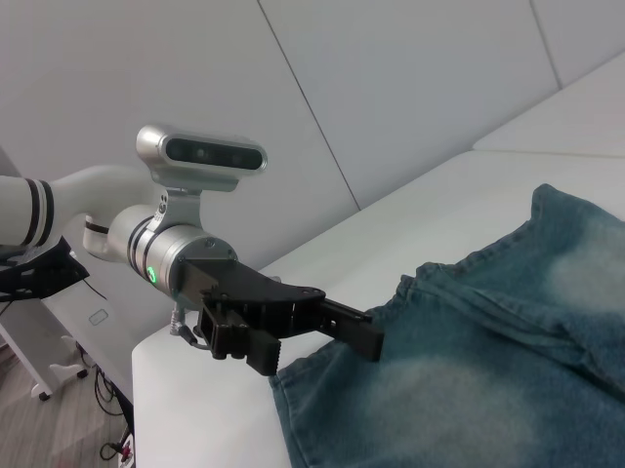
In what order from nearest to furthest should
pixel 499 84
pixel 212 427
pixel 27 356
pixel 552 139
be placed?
pixel 212 427 → pixel 552 139 → pixel 499 84 → pixel 27 356

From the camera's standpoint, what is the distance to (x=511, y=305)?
43.4 centimetres

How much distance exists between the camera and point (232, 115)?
0.857 metres

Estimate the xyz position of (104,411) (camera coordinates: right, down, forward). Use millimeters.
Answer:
(-950, 785, 2647)

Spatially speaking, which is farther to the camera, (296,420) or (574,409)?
(296,420)

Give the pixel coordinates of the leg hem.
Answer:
(438, 268)

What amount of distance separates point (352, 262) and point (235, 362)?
0.644 feet

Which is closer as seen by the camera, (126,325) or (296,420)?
(296,420)

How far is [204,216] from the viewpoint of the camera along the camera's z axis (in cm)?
88.0

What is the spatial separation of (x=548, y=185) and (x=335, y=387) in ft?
0.938

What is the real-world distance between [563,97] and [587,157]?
11.32 inches

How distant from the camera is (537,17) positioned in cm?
94.8

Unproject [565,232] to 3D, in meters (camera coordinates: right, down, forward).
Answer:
(0.222, -0.003, 0.534)

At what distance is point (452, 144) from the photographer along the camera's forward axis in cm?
96.4

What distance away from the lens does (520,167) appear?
2.532 ft

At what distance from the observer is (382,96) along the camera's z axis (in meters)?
0.913

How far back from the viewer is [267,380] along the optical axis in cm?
57.6

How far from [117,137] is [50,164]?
0.093m
